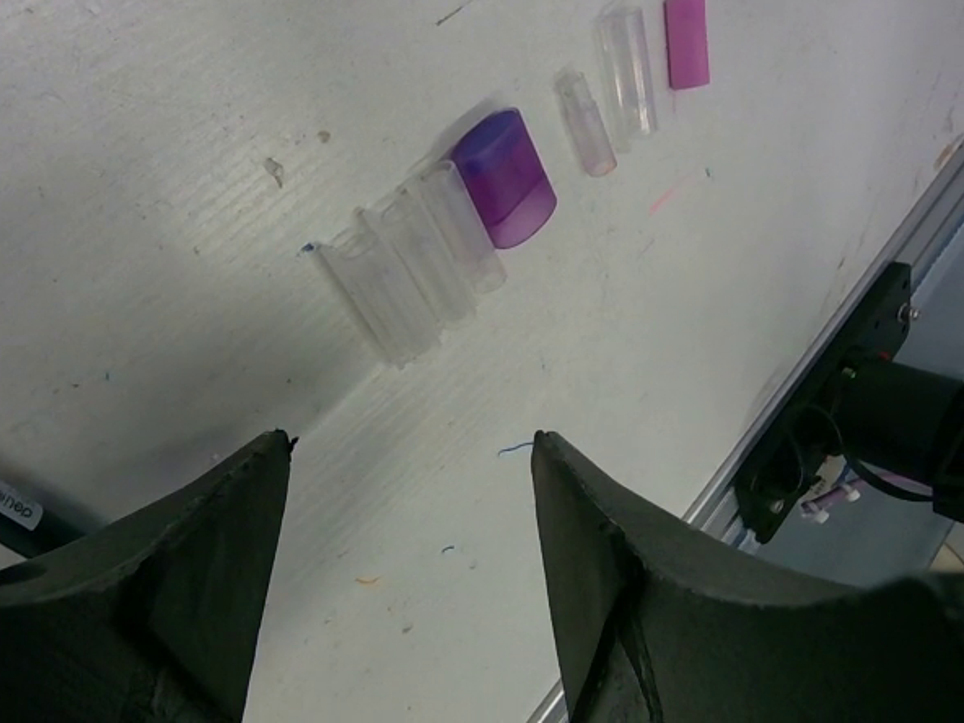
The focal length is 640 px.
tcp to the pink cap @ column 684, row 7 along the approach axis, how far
145 mm

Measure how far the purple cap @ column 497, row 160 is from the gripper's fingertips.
78 mm

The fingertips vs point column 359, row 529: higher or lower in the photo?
higher

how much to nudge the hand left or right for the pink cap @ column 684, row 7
right 87 mm

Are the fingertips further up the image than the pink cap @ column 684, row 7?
no

